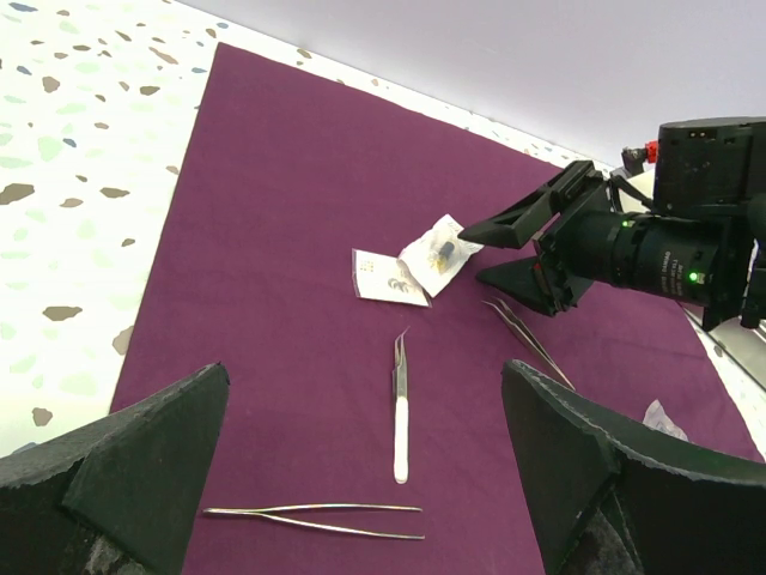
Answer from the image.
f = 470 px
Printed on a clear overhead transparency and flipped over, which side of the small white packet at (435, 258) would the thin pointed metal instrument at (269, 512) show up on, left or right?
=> right
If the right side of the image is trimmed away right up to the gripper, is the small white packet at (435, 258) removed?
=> yes
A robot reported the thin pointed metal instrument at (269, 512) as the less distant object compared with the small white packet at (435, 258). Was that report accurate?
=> yes
